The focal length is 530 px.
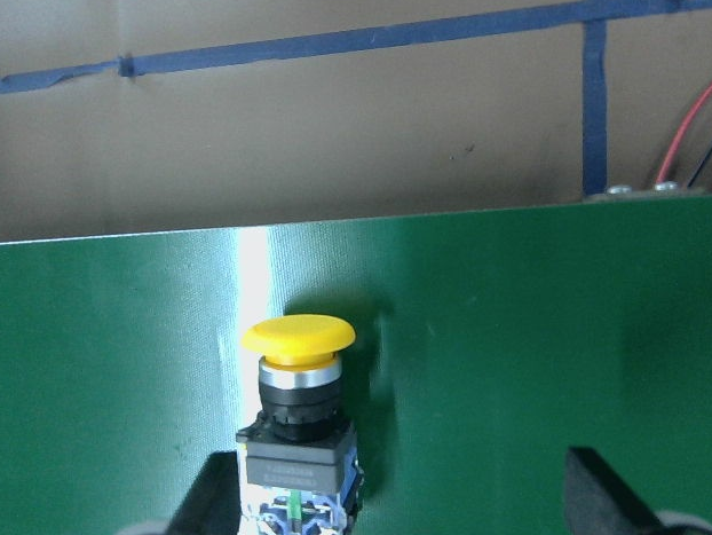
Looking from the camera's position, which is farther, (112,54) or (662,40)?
(112,54)

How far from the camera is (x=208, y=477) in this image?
12.9 centimetres

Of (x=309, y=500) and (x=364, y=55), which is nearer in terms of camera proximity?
(x=309, y=500)

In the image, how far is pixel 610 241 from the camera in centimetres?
17.7

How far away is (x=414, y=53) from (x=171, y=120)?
0.13 metres

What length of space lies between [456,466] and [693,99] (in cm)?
18.7

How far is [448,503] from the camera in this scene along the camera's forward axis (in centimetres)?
19.7

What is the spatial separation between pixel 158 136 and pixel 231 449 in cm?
17.2

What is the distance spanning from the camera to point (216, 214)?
285 mm

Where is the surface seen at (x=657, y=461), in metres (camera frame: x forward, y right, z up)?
(0.180, 0.103, -0.066)

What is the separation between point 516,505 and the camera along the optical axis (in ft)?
0.63

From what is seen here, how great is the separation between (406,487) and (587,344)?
0.278ft

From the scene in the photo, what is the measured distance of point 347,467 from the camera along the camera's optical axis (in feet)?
0.62

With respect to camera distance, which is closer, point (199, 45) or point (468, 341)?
point (468, 341)

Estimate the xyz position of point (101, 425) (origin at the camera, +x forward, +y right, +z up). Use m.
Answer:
(0.229, -0.110, -0.068)

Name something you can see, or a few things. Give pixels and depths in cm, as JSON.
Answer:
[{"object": "yellow button", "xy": [297, 414], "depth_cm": 18.1}]

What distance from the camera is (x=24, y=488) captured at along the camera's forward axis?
0.24 meters

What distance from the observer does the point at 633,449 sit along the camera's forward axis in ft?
0.60
